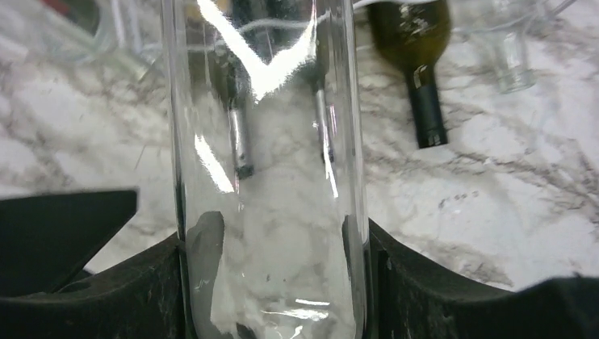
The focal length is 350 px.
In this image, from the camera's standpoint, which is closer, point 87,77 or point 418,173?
point 418,173

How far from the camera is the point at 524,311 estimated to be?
0.038 metres

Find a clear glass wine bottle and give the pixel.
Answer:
(265, 143)

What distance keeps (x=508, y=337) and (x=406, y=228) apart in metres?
0.340

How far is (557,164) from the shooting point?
0.363m

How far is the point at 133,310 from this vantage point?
0.068 metres

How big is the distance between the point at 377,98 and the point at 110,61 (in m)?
0.301

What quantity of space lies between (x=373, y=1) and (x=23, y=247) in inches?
11.38

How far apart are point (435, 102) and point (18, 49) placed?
0.461 meters

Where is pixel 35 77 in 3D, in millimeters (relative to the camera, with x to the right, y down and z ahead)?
(-301, -106, 398)

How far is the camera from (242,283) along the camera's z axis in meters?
0.099

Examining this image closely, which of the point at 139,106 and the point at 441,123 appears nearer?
the point at 441,123

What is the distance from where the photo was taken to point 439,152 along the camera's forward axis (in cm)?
37.0

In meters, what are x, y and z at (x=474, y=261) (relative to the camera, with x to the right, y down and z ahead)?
(0.182, 0.096, 0.361)

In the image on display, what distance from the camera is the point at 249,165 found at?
0.324ft

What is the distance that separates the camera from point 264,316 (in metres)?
0.098

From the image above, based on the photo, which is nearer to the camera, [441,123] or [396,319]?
[396,319]

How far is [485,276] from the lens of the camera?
0.360 metres
